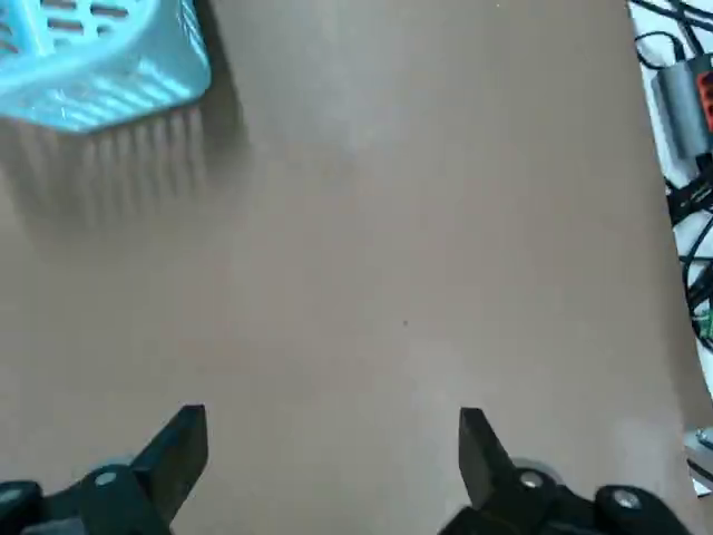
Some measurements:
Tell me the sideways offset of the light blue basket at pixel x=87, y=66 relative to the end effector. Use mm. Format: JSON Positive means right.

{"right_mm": -159}

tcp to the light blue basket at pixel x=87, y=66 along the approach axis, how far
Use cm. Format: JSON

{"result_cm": 12.4}

